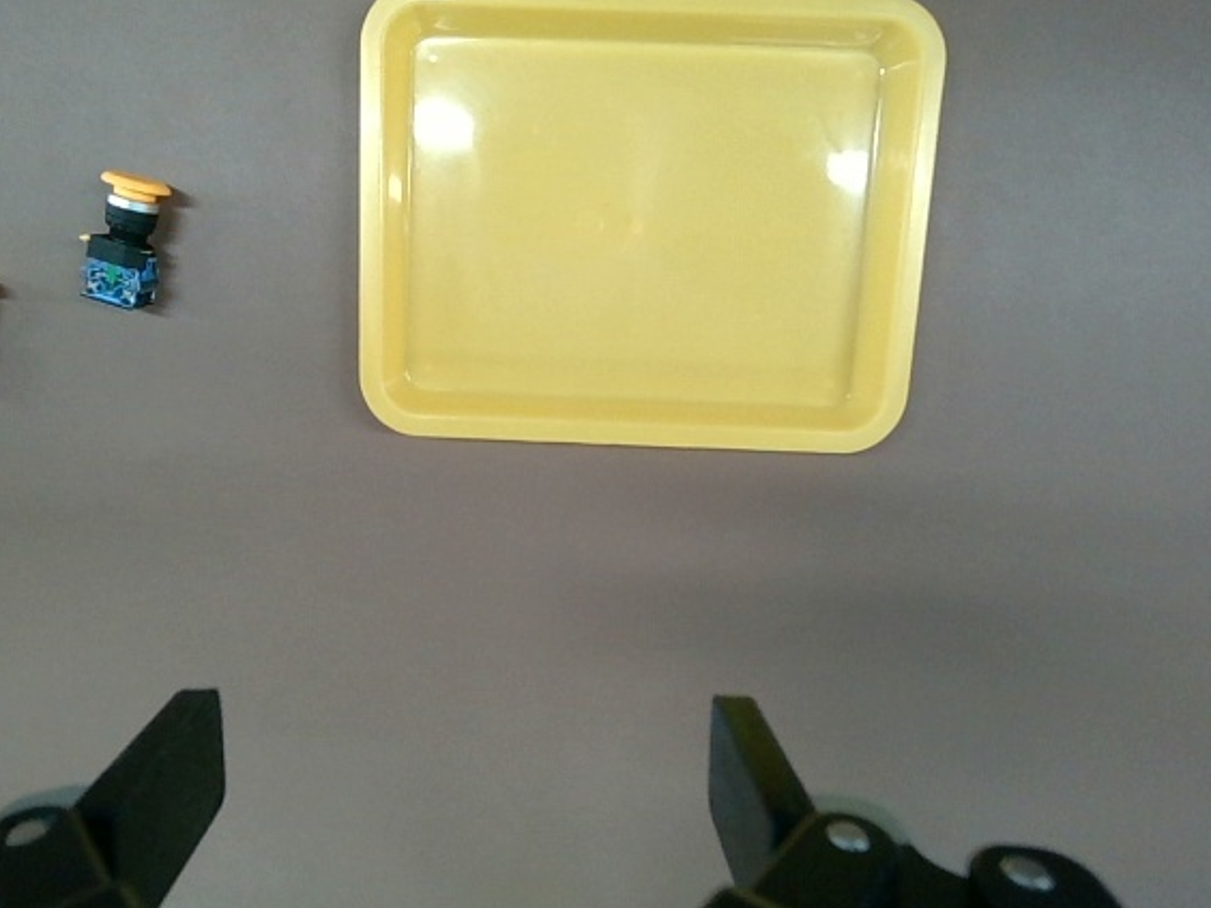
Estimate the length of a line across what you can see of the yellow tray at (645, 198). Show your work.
True span ≈ 33.5 cm
Edge pixels: (362, 204), (924, 225)
Span in the image = sqrt((924 - 362)^2 + (225 - 204)^2) = 562 px
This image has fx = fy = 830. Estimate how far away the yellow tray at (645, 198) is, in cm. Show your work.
Depth = focal length * true span / span in the image = 830 * 33.5 / 562 = 49.5 cm
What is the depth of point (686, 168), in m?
0.508
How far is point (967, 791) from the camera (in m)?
0.574
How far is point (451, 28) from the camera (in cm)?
49.2
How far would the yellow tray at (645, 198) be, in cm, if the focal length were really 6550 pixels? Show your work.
Depth = focal length * true span / span in the image = 6550 * 33.5 / 562 = 390.4 cm
